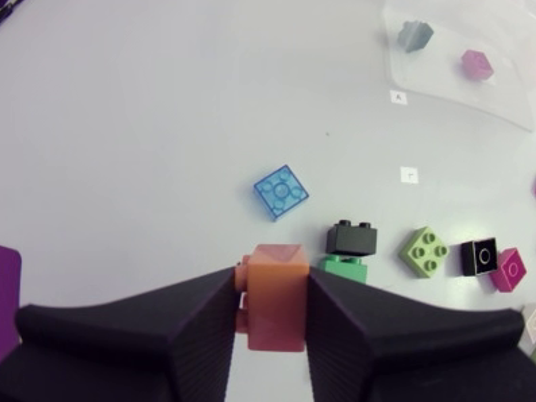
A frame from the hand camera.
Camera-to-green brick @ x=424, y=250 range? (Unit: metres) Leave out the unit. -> 0.221
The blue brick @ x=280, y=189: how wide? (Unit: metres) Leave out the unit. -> 0.031
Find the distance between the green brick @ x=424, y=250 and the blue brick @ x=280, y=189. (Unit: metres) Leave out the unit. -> 0.127
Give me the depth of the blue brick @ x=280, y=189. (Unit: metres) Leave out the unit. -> 0.234
